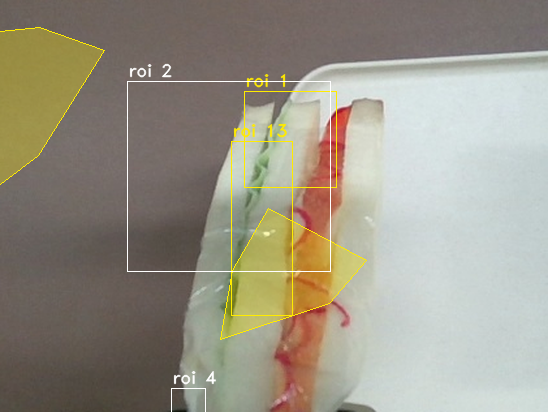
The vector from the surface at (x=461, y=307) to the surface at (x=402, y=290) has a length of 0.04 m.
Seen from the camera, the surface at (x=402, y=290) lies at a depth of 0.32 m.
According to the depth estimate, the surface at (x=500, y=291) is 0.31 m from the camera.
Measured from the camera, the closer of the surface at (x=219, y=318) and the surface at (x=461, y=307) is the surface at (x=219, y=318).
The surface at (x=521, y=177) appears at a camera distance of 0.31 m.
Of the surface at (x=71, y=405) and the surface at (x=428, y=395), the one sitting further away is the surface at (x=71, y=405).
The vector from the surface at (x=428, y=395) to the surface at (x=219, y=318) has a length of 0.25 m.
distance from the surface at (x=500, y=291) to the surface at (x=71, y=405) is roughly 0.31 m
